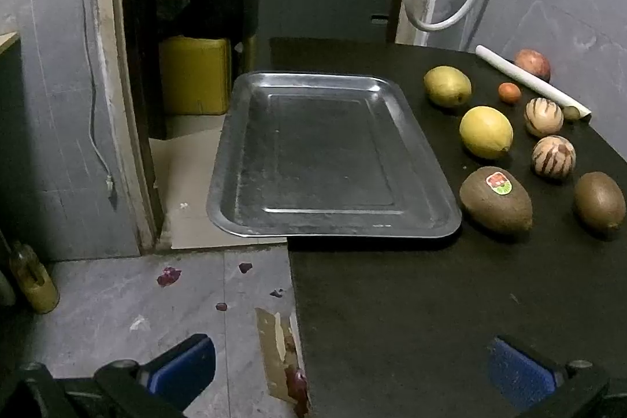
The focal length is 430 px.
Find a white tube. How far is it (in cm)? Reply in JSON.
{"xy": [533, 82], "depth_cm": 63.3}
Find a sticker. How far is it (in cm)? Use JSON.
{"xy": [498, 182], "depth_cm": 34.0}
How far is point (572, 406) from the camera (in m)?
0.075
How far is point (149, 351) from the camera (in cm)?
100.2
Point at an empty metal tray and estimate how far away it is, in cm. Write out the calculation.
Position in the image: (334, 154)
Endpoints: (217, 153), (436, 158)
Size in the image = sqrt((436 - 217)**2 + (158 - 153)**2) = 219 px
Real size ~ 20.8 cm
Distance = focal length * real size / size in the image = 430 * 20.8 / 219 = 40.8 cm
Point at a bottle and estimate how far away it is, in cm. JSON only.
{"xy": [33, 276], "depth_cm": 95.4}
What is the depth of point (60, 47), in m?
0.747
